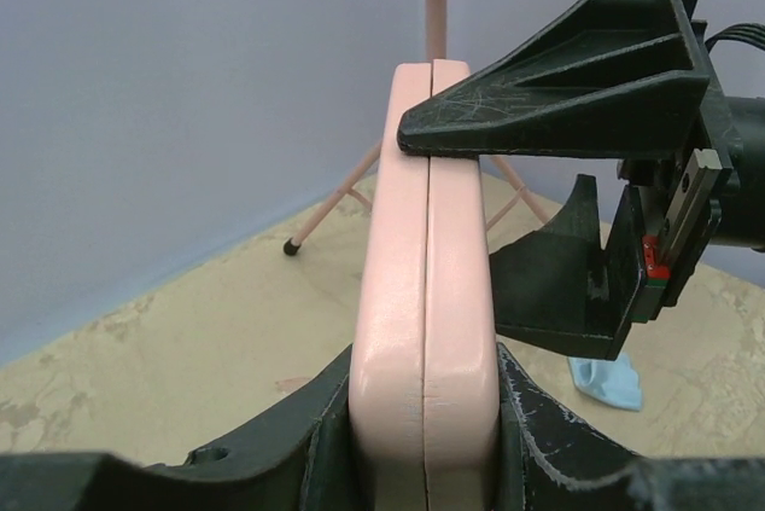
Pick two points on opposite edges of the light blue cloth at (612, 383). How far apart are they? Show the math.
True size ≈ 6.9 cm
Edges: (577, 386), (638, 381)
Apparent size = √((638 - 577)² + (386 - 381)²) = 61 px
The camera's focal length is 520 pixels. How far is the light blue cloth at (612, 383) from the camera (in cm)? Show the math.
Distance = focal length × true size / apparent size = 520 × 6.9 / 61 = 58.8 cm
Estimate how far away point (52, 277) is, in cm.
59.1
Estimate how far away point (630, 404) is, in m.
0.538
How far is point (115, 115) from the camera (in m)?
0.582
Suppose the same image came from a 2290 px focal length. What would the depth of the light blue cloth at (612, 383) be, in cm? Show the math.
Distance = focal length × true size / apparent size = 2290 × 6.9 / 61 = 259.0 cm
